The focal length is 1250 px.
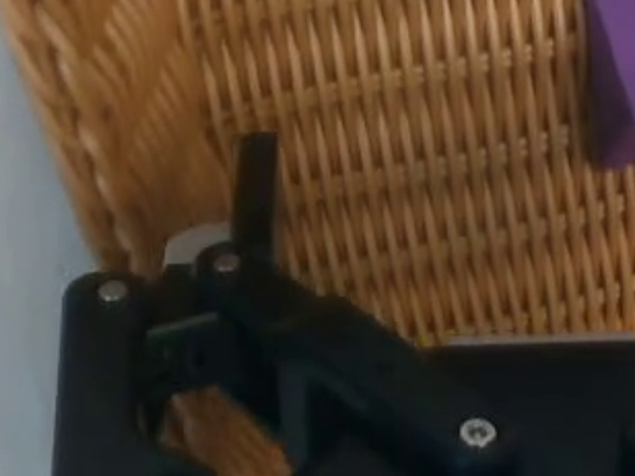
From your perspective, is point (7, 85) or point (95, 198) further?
point (7, 85)

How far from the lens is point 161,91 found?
0.291 metres

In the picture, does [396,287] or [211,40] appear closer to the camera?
[211,40]

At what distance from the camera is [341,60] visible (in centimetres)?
31.4

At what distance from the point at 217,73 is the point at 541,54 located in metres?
0.081

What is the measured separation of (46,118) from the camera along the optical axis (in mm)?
254

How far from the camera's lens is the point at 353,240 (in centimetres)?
33.9

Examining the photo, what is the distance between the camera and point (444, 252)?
0.347 meters

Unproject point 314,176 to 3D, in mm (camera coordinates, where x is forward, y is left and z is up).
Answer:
(333, 1, 16)

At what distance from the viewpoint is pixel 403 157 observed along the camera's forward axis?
1.087 feet

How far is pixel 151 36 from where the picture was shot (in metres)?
0.284

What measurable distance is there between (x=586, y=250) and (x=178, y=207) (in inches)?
4.81

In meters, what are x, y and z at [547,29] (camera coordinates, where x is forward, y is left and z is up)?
(0.317, -0.057, 0.051)

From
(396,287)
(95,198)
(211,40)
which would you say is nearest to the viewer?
(95,198)

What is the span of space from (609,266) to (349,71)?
0.097 m

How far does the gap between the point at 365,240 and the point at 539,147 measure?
5.2 cm

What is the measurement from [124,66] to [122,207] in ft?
0.097

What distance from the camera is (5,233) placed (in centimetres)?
34.4

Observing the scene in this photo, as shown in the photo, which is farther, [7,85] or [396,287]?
[396,287]

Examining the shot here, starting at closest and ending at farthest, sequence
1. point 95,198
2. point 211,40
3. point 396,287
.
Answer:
point 95,198 → point 211,40 → point 396,287

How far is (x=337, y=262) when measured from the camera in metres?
0.342

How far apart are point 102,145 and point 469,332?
14.2 cm

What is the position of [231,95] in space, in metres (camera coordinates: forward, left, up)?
(0.315, 0.021, 0.035)
